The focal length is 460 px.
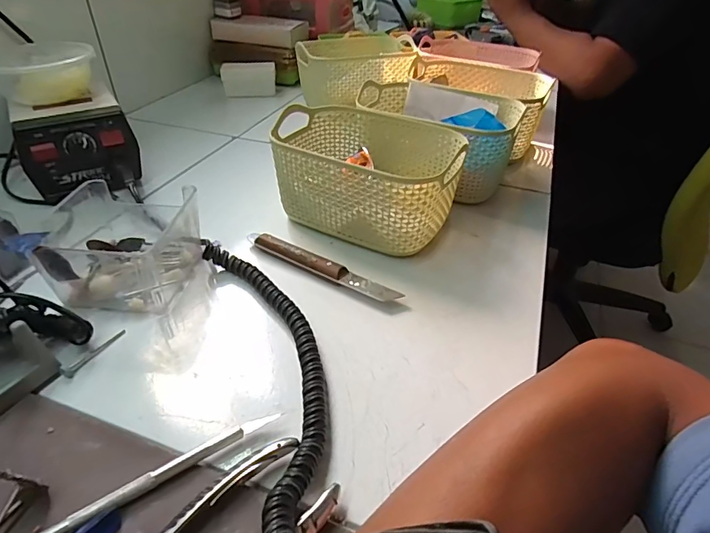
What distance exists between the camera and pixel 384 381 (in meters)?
0.30

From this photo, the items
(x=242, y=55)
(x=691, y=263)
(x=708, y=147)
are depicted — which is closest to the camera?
(x=242, y=55)

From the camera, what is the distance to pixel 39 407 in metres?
0.28

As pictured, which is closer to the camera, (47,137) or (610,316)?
(47,137)

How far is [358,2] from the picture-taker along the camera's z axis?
111.3 centimetres

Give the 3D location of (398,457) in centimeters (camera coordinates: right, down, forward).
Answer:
(2.5, 10.9, 26.1)

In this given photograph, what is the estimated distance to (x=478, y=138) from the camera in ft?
1.40

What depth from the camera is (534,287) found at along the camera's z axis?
38.2cm

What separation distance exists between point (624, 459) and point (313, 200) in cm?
29.3

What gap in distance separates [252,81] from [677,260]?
0.96 meters

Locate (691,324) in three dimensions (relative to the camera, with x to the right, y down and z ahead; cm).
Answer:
(115.2, 19.9, 156.2)

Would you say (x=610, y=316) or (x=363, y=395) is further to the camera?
(x=610, y=316)

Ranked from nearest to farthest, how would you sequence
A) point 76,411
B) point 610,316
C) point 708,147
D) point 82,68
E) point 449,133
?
point 76,411 < point 449,133 < point 82,68 < point 708,147 < point 610,316

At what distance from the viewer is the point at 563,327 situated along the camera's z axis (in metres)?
1.36

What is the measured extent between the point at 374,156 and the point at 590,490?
1.174 ft

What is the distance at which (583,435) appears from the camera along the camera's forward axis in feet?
0.67

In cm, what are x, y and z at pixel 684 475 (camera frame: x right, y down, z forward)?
(14.6, 9.2, 20.2)

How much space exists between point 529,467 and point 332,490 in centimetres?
9.9

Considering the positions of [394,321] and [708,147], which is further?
[708,147]

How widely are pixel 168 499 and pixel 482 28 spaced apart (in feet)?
4.08

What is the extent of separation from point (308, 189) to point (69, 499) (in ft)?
0.90

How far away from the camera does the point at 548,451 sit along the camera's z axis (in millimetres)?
199

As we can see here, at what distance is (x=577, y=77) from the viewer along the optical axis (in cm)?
82.4
